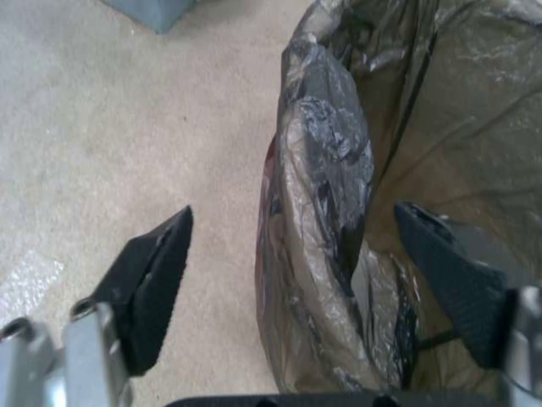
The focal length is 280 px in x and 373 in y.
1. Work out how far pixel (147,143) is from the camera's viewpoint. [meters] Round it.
0.42 meters.
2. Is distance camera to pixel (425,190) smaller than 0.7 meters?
Yes.
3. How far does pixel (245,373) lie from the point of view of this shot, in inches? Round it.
13 inches.
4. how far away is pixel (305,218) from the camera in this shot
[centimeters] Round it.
11 centimeters.
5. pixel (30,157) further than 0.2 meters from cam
Yes.
